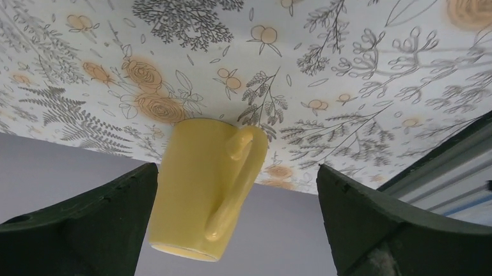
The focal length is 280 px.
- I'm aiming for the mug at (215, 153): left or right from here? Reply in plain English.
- My answer: left.
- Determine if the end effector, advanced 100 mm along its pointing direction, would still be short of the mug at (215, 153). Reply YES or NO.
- NO
